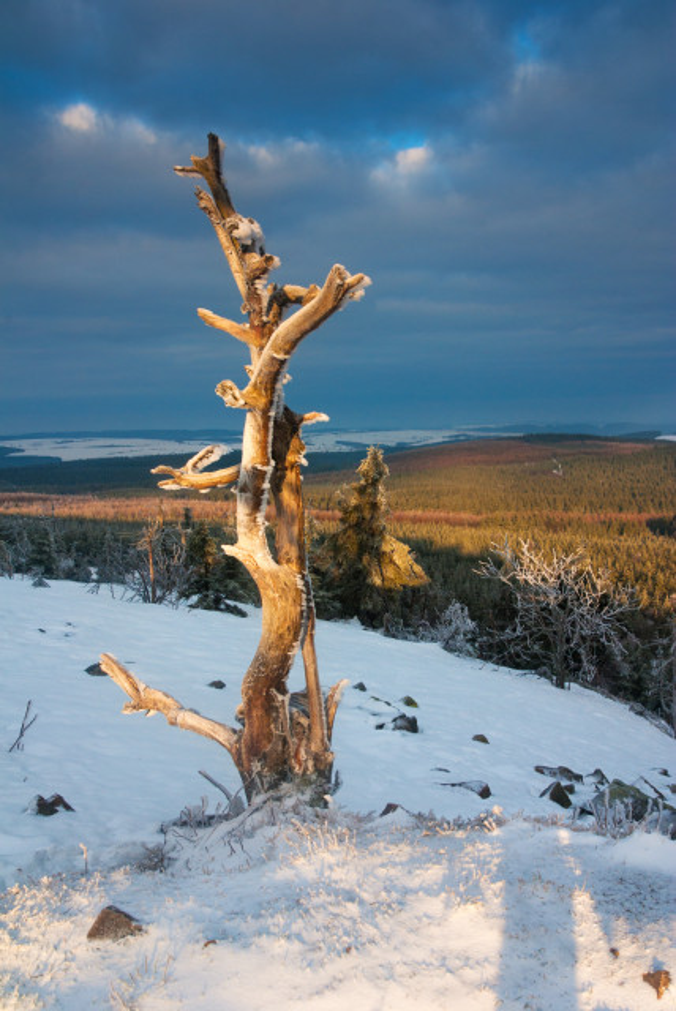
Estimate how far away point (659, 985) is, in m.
2.652
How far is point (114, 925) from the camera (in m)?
3.299
